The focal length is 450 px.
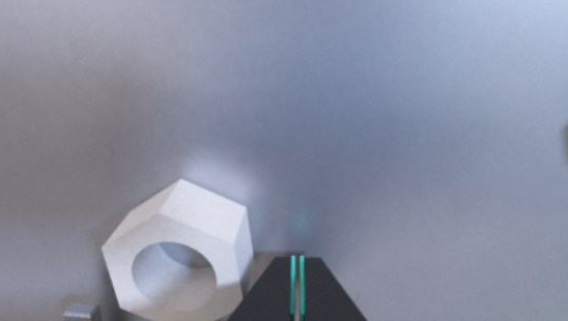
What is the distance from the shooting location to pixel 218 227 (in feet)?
0.285

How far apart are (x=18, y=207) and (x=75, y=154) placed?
0.021m

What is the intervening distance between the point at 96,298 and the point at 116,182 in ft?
0.111

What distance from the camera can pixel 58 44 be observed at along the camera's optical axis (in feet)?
0.282

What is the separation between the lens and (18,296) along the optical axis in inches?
4.51

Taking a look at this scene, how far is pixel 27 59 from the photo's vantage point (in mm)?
88

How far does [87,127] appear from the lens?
0.305 ft

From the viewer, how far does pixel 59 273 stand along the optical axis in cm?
11.0

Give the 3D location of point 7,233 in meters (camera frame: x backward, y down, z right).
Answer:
(-0.106, 0.017, -0.063)

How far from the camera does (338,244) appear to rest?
0.099 metres

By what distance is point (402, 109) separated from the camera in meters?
0.084

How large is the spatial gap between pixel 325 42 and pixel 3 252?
0.089 meters

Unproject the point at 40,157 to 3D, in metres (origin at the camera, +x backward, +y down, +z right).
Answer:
(-0.097, -0.001, -0.051)
